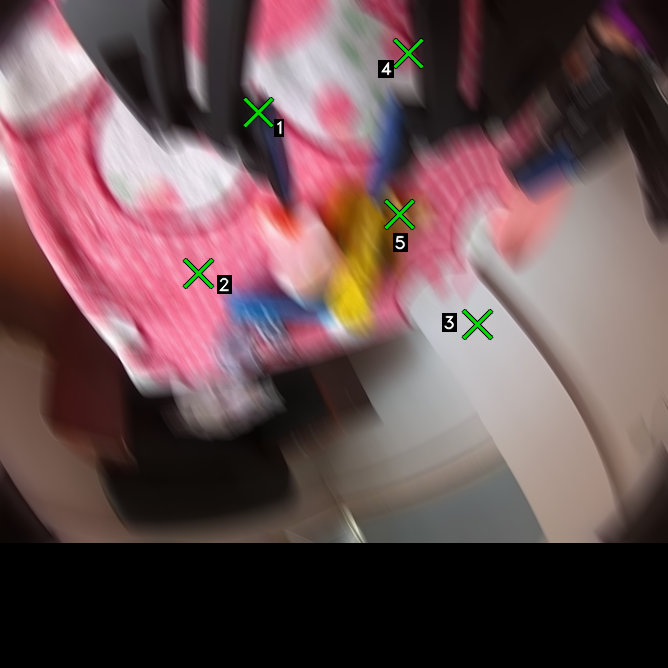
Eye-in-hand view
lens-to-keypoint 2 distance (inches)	7.8
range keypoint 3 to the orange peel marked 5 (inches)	28.1
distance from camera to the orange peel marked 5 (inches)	8.6
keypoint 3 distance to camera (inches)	29.3
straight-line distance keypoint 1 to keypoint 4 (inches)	5.8
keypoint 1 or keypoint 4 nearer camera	keypoint 1
